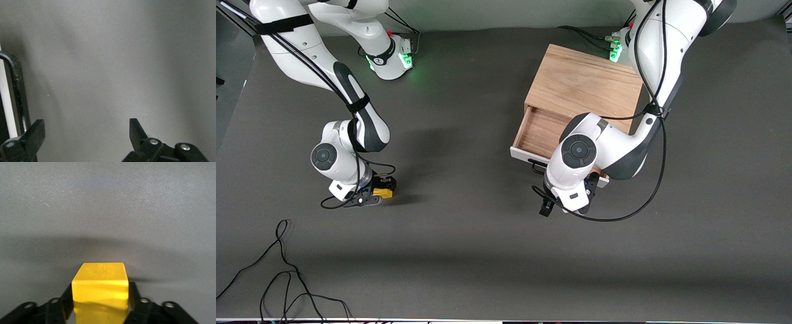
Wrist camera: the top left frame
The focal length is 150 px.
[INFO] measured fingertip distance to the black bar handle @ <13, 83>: 0.093 meters
